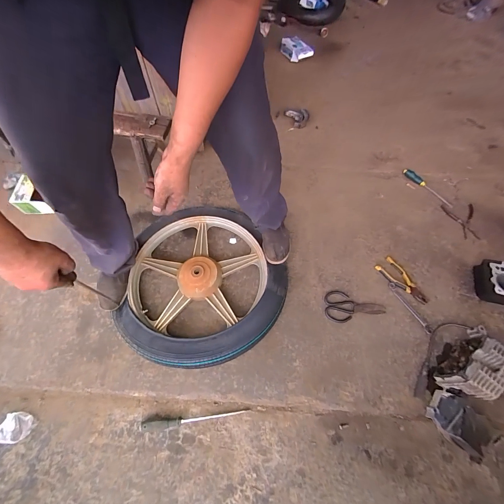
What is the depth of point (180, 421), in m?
0.708
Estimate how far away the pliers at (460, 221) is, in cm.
101.4
